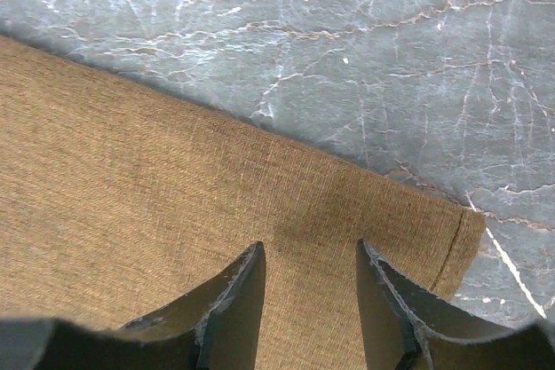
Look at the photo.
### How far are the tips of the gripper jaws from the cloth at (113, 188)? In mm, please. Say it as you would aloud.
Ninety-eight millimetres

